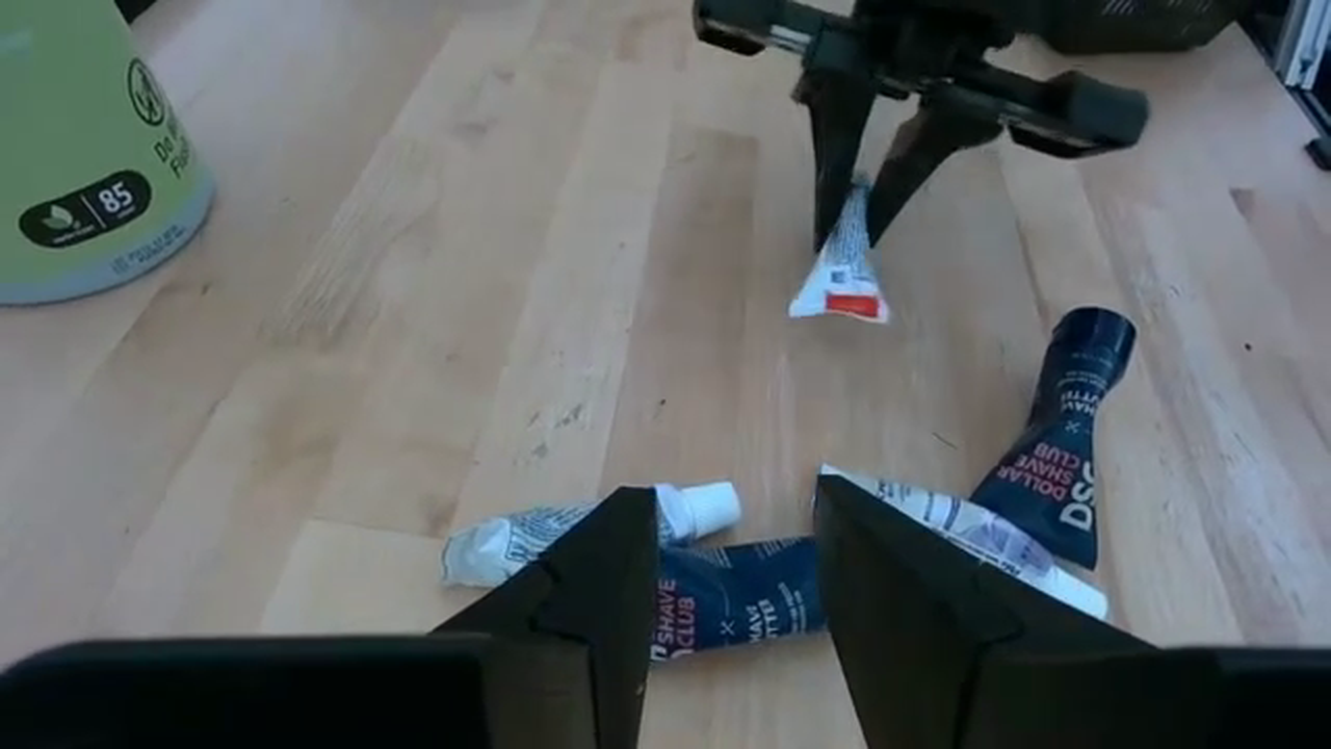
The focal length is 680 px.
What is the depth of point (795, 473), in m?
0.257
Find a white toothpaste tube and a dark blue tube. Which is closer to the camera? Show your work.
White toothpaste tube: pixel (959, 519), depth ≈ 23.3 cm
Dark blue tube: pixel (737, 591), depth ≈ 20.2 cm
Compare the depths: 20.2 < 23.3
Closer to the camera: dark blue tube
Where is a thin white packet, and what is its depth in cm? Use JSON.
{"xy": [839, 292], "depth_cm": 27.8}
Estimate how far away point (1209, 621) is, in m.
0.241
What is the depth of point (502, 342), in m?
0.275
